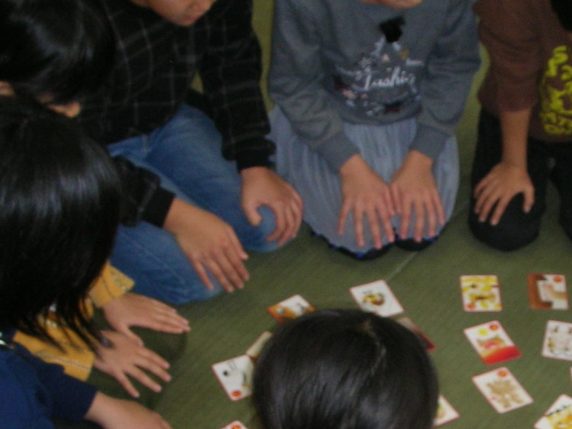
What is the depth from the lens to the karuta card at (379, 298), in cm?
276.0
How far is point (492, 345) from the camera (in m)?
2.686
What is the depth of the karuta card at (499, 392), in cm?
258.2
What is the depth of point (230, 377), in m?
2.586
